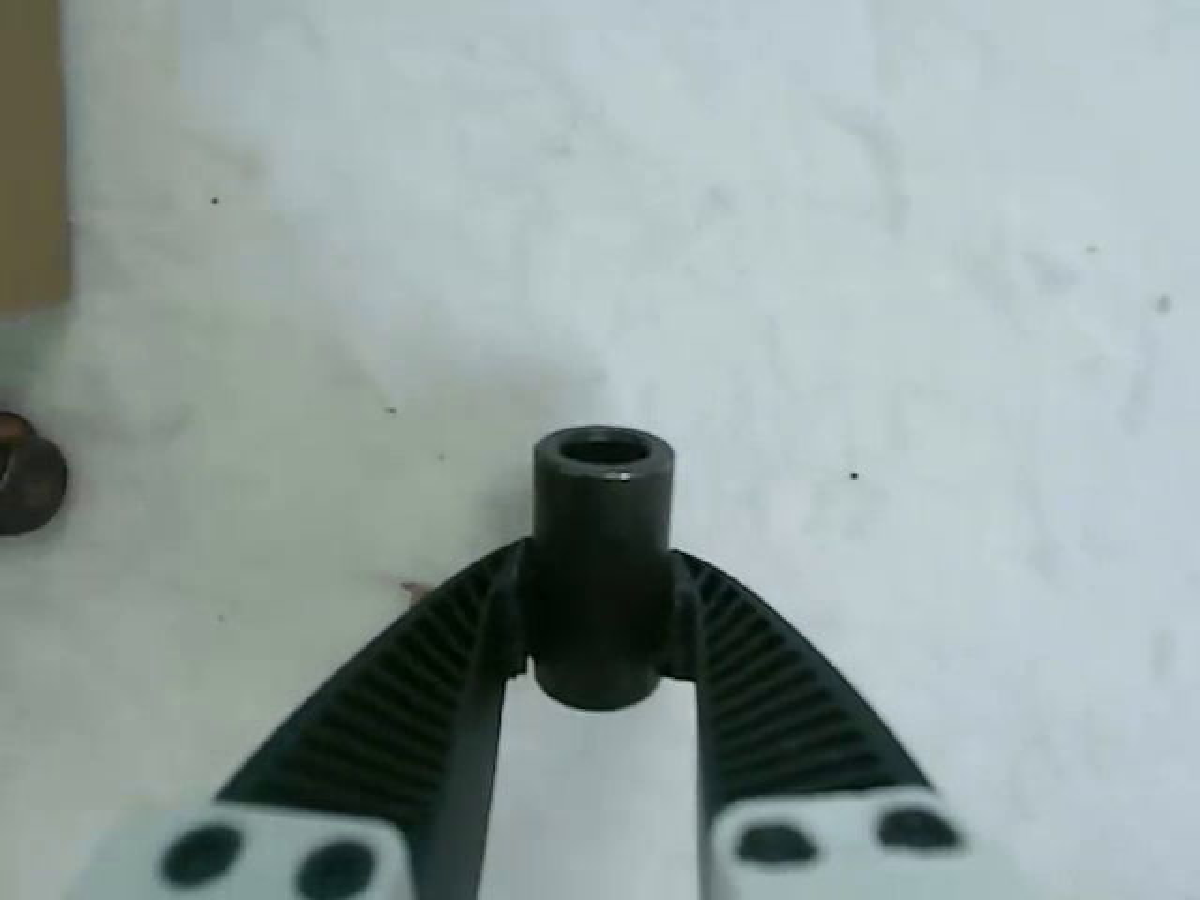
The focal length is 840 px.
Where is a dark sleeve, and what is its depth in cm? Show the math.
Location: (600, 533)
Endpoints: (591, 426), (610, 710)
Apparent span = sqrt((610 - 591)**2 + (710 - 426)**2) = 285 px
True span ~ 4.0 cm
Distance from the camera = focal length * true span / apparent span = 840 * 4.0 / 285 = 11.8 cm
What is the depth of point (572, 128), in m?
0.125
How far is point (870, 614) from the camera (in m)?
0.142
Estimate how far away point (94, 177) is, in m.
0.126
